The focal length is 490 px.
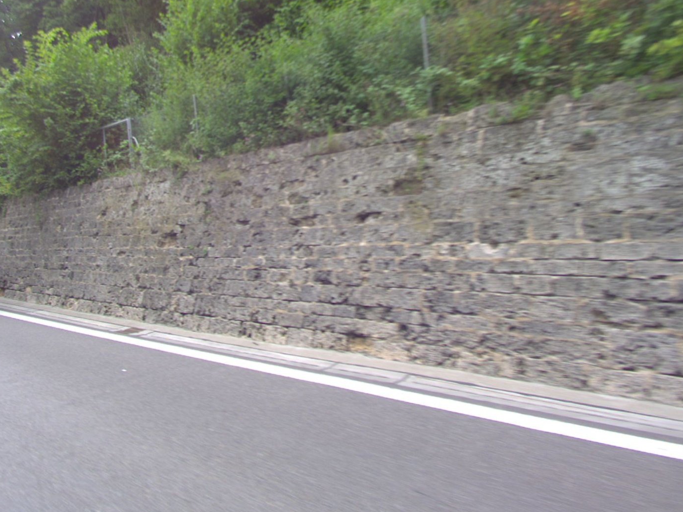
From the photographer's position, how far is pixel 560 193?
221 inches

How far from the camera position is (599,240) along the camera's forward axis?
5.29 meters

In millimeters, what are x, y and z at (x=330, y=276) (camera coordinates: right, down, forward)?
(-162, 276, 6967)

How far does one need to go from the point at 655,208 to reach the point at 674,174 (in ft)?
1.13

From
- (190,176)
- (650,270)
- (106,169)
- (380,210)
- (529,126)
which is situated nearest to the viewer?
(650,270)

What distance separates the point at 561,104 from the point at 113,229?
9.21 meters

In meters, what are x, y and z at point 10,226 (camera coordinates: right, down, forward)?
(-10.71, -0.92, 14.82)

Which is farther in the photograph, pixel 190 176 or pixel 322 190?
pixel 190 176

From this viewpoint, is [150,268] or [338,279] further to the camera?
[150,268]

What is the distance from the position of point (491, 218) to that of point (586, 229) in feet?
3.21

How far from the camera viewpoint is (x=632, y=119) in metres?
5.36

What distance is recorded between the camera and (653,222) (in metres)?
5.06

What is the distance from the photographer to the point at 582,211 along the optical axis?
541 cm

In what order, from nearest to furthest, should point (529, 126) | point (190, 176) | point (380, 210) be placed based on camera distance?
point (529, 126) → point (380, 210) → point (190, 176)

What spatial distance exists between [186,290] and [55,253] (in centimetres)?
604

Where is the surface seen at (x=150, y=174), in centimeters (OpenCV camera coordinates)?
(-419, -175, 1042)

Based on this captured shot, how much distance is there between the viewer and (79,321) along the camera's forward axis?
389 inches

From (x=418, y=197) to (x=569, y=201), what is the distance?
1727 mm

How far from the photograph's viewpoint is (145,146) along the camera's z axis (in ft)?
39.5

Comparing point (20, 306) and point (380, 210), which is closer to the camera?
point (380, 210)

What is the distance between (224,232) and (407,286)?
3727 mm

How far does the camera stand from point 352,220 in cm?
702

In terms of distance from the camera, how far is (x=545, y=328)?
17.6ft
